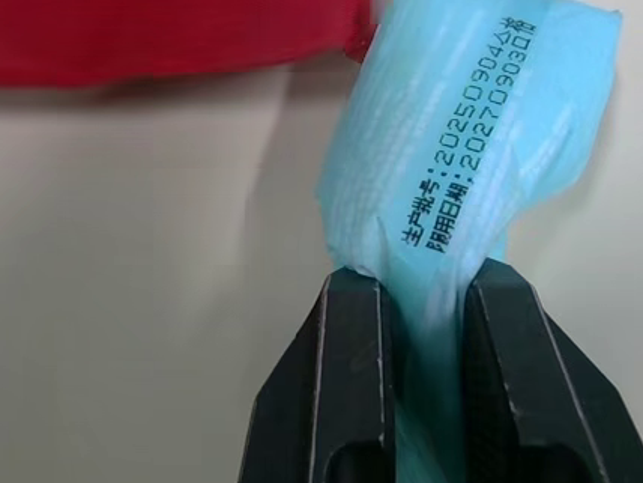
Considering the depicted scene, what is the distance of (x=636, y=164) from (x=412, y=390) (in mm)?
73

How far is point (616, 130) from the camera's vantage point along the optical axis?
4.73 inches

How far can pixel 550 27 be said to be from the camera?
96 mm

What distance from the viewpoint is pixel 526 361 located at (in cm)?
6.4

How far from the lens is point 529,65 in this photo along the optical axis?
0.300ft

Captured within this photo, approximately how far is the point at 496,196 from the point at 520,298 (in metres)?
0.017

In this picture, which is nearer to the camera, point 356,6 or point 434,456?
point 434,456

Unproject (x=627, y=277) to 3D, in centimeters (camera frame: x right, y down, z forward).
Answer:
(5.7, 0.7, 10.6)

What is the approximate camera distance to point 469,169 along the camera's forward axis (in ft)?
0.280

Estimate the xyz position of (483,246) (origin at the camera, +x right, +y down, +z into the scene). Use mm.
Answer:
(23, 1, 83)

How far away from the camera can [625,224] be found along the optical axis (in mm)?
111

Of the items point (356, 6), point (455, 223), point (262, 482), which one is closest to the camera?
point (262, 482)

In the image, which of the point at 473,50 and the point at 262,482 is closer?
the point at 262,482

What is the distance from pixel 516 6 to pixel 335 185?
0.144 feet

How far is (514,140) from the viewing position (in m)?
0.088

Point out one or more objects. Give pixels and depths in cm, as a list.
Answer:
- light blue packet (481, 119): 8.7 cm

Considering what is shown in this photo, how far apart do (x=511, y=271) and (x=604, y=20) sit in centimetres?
5.1

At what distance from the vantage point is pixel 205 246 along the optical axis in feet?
0.403
